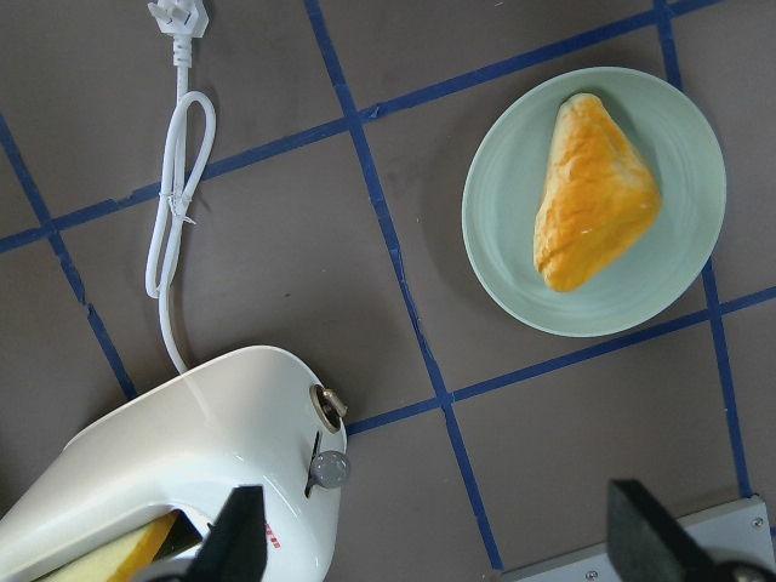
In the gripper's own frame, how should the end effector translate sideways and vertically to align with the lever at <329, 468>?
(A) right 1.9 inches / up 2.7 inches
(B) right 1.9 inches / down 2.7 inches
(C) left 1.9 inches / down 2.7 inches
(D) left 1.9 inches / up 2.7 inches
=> (C)
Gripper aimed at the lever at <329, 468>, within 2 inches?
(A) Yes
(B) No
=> (B)
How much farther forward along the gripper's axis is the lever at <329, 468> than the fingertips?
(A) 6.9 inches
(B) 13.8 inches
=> (A)
